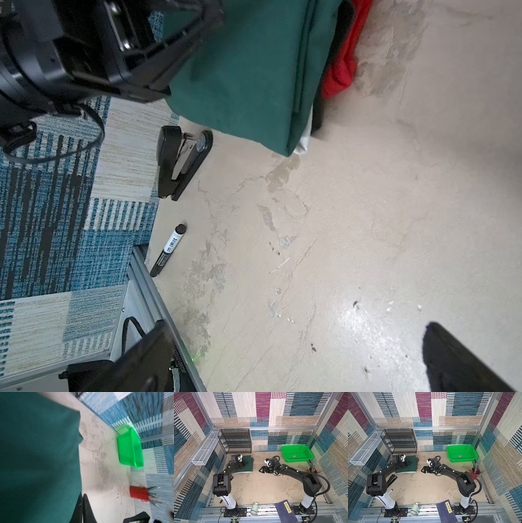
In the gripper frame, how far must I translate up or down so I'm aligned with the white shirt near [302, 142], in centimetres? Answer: 1.8 centimetres up.
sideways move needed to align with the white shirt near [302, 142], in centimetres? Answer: 0.9 centimetres right.
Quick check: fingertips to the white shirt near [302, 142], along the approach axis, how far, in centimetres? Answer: 17.8 centimetres.
